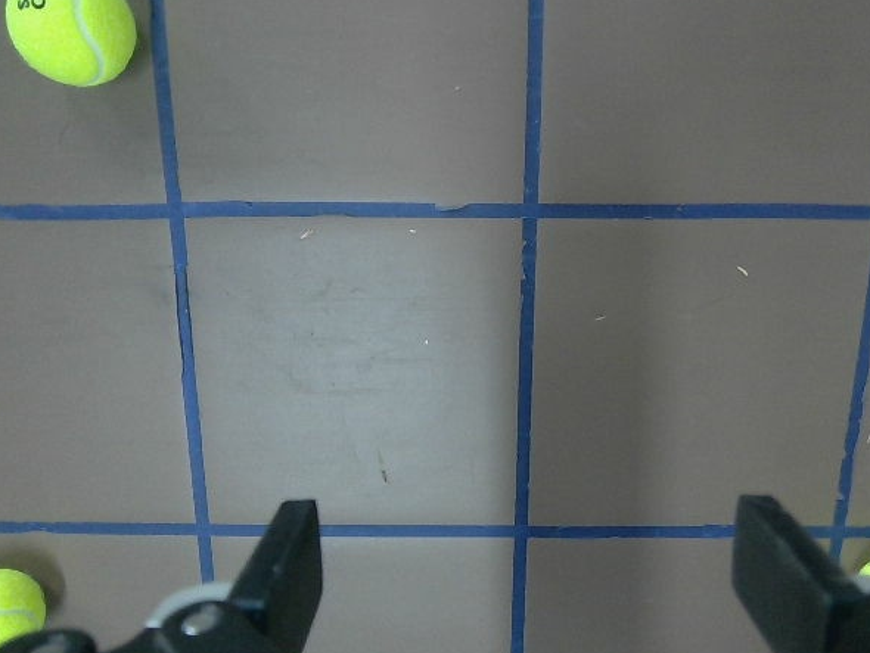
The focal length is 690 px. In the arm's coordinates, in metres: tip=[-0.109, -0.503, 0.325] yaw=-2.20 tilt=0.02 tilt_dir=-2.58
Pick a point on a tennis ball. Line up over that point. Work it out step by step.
Tennis ball: pixel (75, 36)
Going straight down, the gripper lands at: (495, 298)
Error right in the image ≈ -0.235 m
Error up in the image ≈ 0.163 m
Image right, in the arm's axes = (cos(yaw), sin(yaw)) = (cos(-2.20), sin(-2.20)) = (-0.589, -0.808)
Image up, in the arm's axes = (-sin(yaw), cos(yaw)) = (0.808, -0.589)
Move = error right · image right + error up · image up = -0.235 · (-0.589, -0.808) + 0.163 · (0.808, -0.589) = (0.270, 0.094) m
Goal = tip + move = (-0.109, -0.503) + (0.270, 0.094) = (0.161, -0.409) m
Distance to move = √(0.270² + 0.094²) = 0.286 m
Lined up before moving (within 0.02 m)? 0.286 ≥ 0.02, so no
